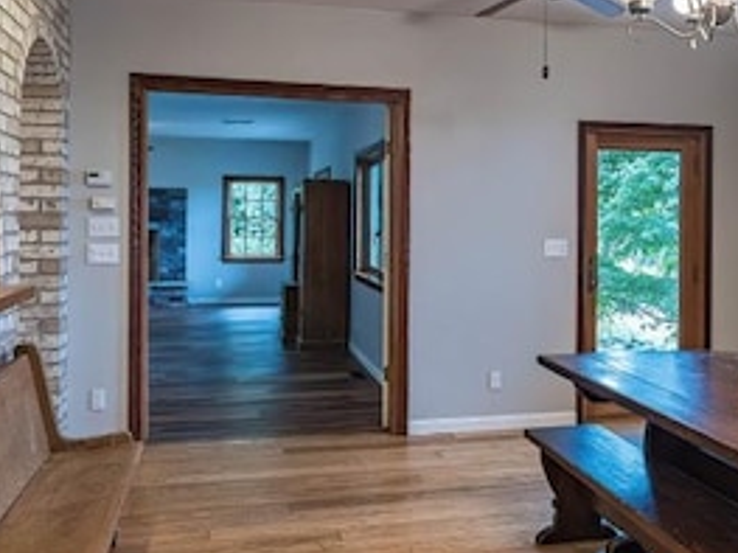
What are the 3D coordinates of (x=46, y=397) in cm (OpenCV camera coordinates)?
(-120, 45, 366)

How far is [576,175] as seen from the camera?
547cm

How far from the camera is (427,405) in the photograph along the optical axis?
541cm

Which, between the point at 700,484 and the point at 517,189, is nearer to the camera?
the point at 700,484

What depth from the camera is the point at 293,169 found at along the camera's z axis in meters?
14.0

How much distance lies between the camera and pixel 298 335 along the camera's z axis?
31.0ft

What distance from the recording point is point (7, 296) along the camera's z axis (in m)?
3.20

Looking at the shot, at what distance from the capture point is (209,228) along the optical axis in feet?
45.5

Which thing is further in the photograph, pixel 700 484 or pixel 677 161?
pixel 677 161

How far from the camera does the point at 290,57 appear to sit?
516 centimetres

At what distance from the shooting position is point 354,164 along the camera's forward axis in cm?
873

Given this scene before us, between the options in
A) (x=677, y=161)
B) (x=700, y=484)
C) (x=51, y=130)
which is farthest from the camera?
(x=677, y=161)

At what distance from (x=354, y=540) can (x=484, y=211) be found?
232 cm

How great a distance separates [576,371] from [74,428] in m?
2.90

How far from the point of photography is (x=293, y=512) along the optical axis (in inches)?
162

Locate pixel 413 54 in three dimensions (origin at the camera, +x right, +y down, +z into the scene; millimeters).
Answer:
(278, -1301, 5253)

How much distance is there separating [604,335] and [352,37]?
7.91ft

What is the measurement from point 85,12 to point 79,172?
0.85 meters

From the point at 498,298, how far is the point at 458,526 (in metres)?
1.89

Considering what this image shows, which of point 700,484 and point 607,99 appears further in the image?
point 607,99

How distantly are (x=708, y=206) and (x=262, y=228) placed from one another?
9258mm

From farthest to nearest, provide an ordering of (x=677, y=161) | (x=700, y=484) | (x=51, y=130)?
(x=677, y=161) > (x=51, y=130) > (x=700, y=484)

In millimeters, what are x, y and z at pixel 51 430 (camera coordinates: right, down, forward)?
(-1179, 581, 3677)
